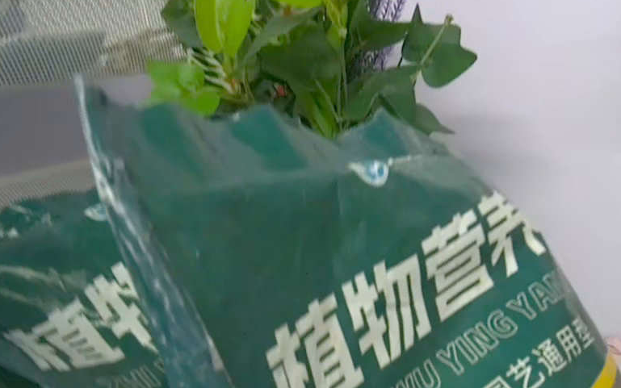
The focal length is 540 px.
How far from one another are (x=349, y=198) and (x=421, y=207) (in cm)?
3.2

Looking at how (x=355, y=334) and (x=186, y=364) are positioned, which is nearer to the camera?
(x=186, y=364)

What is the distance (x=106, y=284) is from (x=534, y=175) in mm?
475

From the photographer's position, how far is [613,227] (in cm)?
53.0

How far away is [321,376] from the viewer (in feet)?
0.524

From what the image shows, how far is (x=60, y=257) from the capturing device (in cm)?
21.7

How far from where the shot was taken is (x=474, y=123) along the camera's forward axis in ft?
1.951

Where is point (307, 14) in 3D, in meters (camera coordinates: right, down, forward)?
(-0.001, -0.098, 0.350)

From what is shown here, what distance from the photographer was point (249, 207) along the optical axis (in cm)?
15.5

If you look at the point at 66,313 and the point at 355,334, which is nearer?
the point at 355,334

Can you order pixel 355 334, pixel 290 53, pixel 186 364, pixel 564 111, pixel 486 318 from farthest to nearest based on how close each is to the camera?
pixel 564 111 → pixel 290 53 → pixel 486 318 → pixel 355 334 → pixel 186 364

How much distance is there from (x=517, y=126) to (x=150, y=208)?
504 mm

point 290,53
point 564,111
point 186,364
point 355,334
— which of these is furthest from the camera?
point 564,111

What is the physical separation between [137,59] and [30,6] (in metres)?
0.089

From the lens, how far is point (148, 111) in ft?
0.504

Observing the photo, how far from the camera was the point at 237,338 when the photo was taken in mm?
144

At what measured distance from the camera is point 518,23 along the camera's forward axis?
553 millimetres

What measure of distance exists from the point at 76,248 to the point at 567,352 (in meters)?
0.194

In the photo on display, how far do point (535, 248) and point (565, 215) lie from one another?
0.381m

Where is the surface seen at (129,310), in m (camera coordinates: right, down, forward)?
(-0.068, 0.042, 0.202)

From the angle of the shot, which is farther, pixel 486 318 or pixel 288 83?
pixel 288 83

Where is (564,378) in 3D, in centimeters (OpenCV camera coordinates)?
(9.1, 6.2, 18.5)

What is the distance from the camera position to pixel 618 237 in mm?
527
